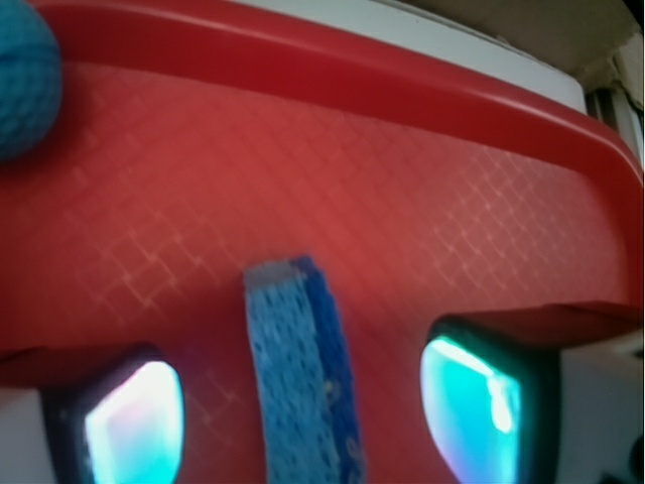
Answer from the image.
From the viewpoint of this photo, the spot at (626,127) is 149 mm away.
